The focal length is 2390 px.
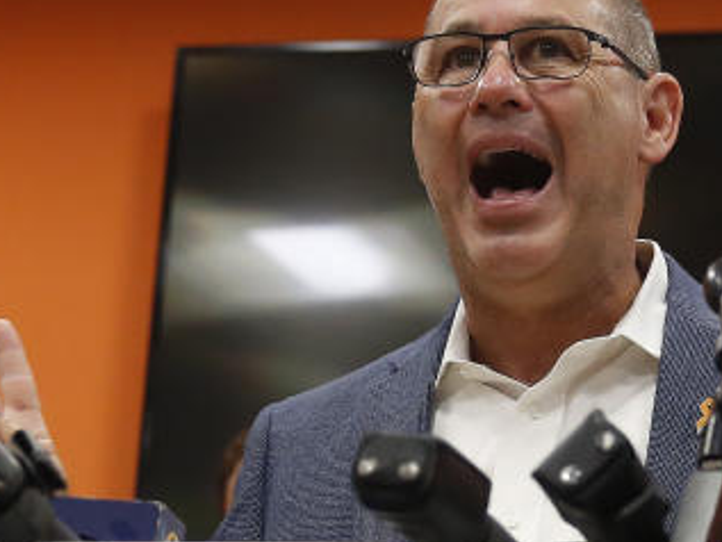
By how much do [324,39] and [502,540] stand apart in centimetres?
354

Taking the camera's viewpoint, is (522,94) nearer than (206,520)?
Yes

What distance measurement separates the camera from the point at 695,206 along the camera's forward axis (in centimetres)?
438

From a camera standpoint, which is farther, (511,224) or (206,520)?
(206,520)

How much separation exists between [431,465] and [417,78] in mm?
979

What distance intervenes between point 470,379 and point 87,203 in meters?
2.72

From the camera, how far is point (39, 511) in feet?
4.61

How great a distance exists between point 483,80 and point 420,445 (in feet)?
2.99

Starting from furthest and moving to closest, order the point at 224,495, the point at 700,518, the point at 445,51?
1. the point at 224,495
2. the point at 445,51
3. the point at 700,518

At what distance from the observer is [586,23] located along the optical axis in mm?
2177

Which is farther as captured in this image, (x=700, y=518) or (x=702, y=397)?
(x=702, y=397)

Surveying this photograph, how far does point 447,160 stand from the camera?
216cm

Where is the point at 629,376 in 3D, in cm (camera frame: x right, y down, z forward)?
(24, 9, 210)

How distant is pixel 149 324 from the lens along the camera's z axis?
4.67 metres

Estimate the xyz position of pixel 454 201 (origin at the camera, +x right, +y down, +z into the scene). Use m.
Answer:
(0.08, -0.06, 2.15)

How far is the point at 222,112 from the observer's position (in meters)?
4.70

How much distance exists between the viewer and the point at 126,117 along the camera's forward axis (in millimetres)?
4852

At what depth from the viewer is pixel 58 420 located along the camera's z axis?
4.65m

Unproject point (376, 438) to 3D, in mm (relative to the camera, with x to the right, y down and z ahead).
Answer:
(9, 90, 1283)

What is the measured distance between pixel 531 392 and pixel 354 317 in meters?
2.42

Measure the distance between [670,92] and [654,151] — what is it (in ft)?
0.24

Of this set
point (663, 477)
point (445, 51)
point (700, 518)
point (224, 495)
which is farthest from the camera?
point (224, 495)

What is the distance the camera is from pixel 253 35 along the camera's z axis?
486 cm
